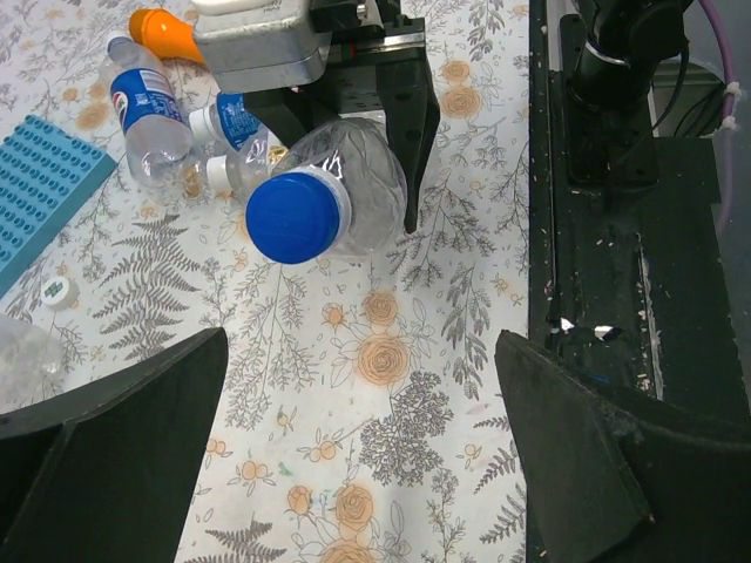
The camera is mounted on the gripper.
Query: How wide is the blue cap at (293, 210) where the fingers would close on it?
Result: 0.031 m
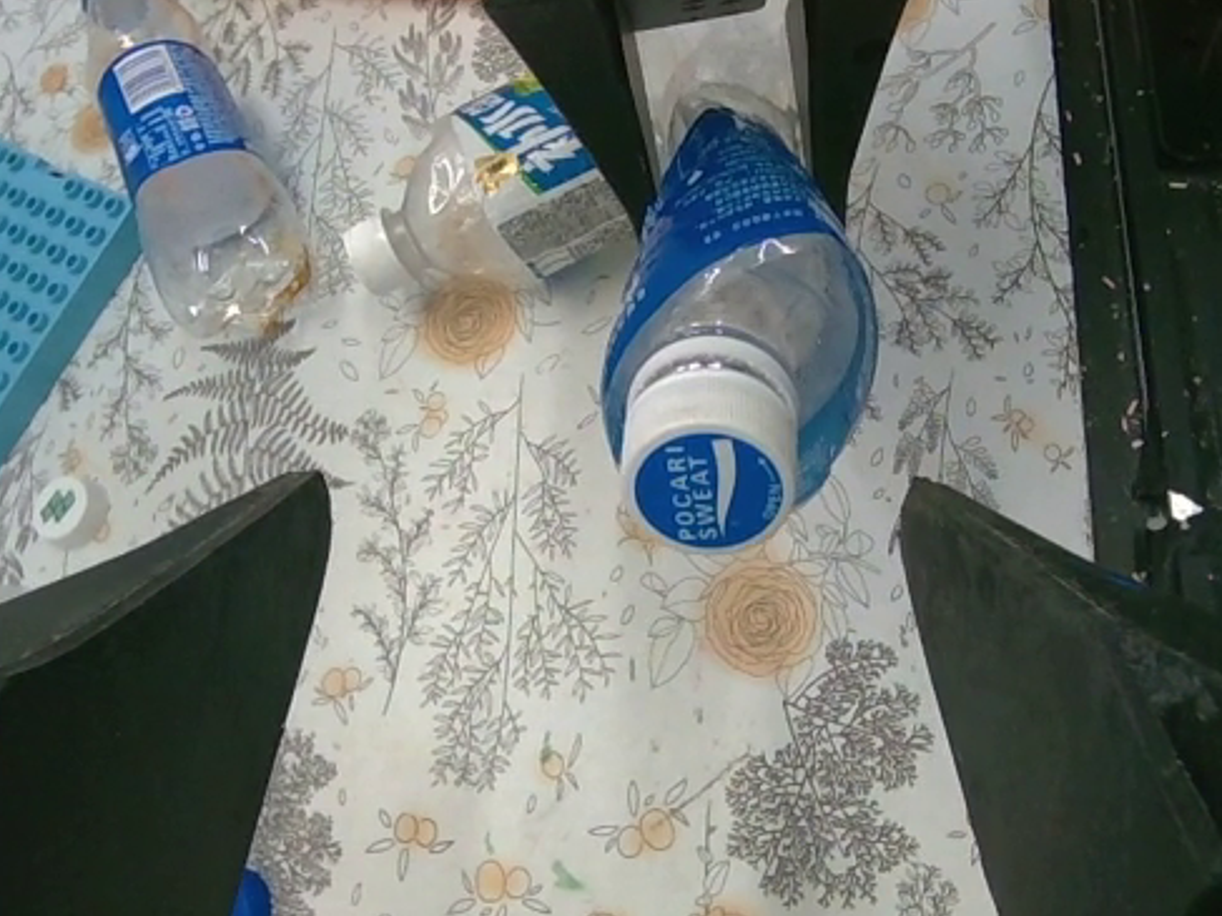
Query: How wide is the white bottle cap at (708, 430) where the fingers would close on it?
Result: 0.028 m
